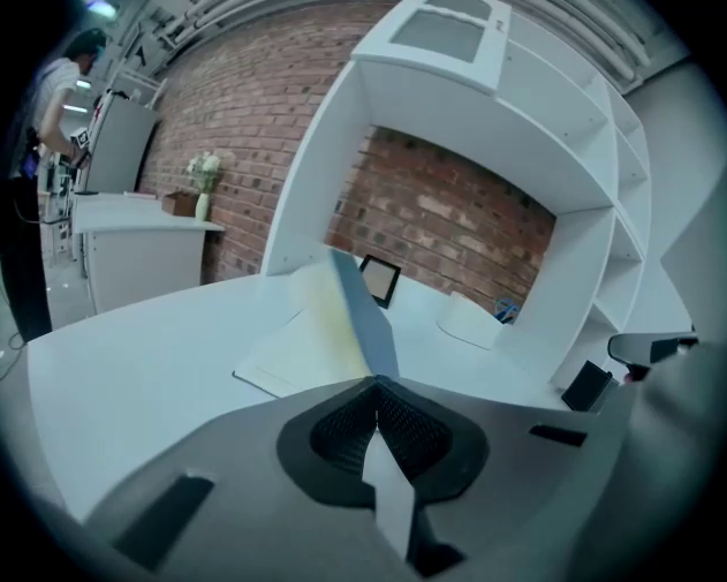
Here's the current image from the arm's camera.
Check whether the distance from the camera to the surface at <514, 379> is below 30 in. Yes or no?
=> Yes
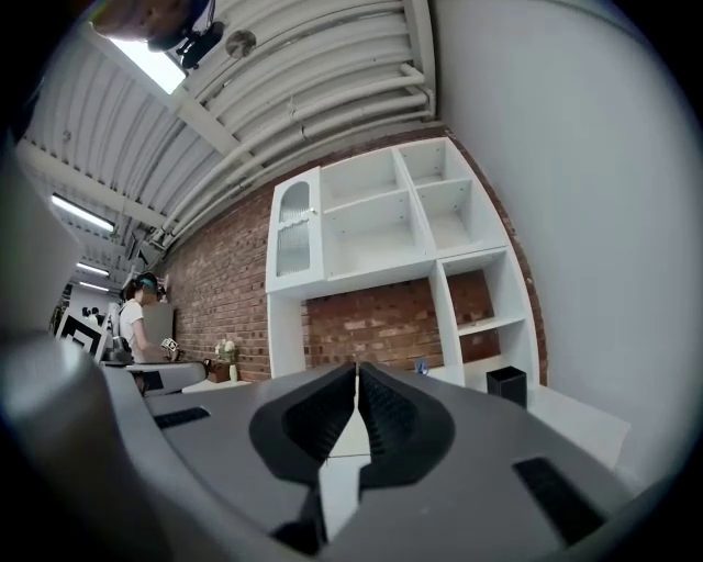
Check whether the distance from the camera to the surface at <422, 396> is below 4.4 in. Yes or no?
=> Yes
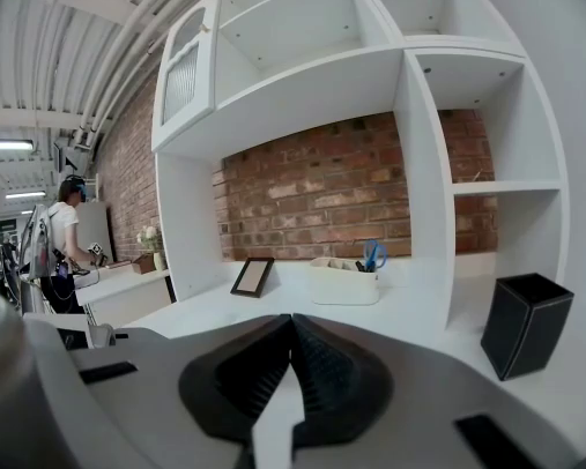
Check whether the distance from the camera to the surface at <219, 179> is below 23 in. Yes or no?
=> No
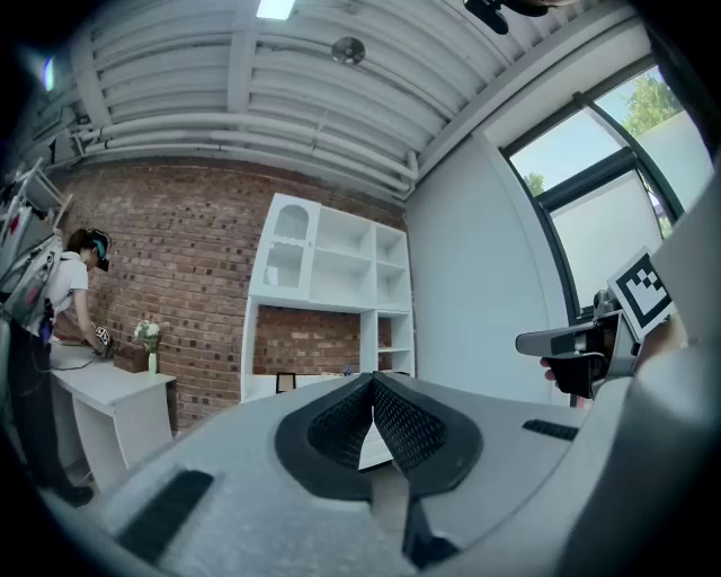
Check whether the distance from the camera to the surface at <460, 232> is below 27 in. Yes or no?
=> No
